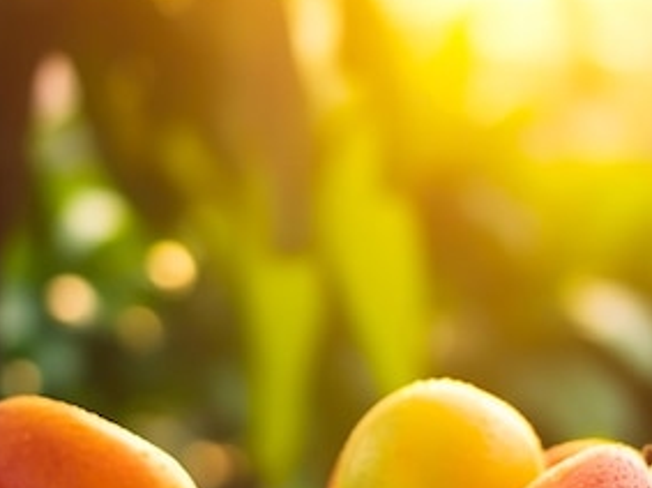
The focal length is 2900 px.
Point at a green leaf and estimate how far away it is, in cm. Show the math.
Pixel: (376, 263)
Edge pixels: (349, 136), (404, 380)
Size in pixels = √((404 − 349)² + (380 − 136)²) = 250 px
True size ≈ 17.1 cm
Depth = focal length × true size / size in pixels = 2900 × 17.1 / 250 = 198.4 cm
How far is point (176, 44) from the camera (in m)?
1.999
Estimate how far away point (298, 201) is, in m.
1.754
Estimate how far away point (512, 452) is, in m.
1.158
